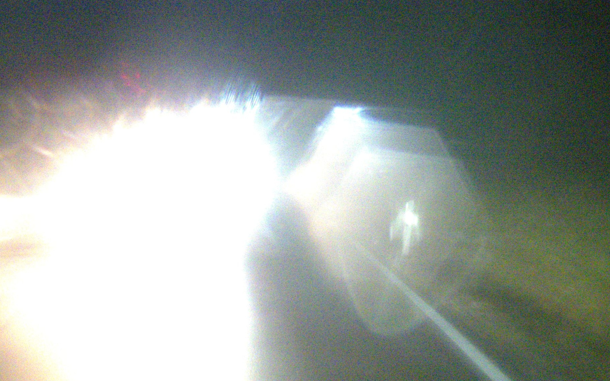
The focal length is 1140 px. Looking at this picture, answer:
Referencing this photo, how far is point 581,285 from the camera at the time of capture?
45.5ft

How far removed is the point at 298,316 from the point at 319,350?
2.10 meters

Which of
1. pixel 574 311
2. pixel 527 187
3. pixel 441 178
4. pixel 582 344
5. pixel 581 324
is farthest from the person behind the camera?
pixel 441 178

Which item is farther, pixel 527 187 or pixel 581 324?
pixel 527 187

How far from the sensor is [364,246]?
24.0 metres

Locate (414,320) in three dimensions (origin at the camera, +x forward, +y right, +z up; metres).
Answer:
(11.70, 1.12, -1.33)

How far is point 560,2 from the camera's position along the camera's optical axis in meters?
26.0

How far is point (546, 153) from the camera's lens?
27.5m

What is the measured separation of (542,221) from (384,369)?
12038mm

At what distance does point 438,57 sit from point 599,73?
68.7 ft

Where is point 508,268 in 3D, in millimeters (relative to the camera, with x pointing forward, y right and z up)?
(17218, 3070, -1167)

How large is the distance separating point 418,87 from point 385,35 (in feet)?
10.2

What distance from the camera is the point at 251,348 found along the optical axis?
9968mm

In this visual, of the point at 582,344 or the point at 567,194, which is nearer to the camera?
the point at 582,344

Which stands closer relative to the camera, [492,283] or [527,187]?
[492,283]

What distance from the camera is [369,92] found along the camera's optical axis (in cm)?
5816

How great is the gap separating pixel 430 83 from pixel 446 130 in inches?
268

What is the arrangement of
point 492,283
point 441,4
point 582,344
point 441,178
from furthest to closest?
point 441,4 → point 441,178 → point 492,283 → point 582,344

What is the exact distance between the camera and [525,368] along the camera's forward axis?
896cm

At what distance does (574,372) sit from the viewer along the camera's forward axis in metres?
9.01

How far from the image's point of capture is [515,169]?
27.1 m

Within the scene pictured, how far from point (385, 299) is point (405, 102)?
42.6 m

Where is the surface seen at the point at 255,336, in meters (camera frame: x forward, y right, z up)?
(10.41, -0.45, -1.32)
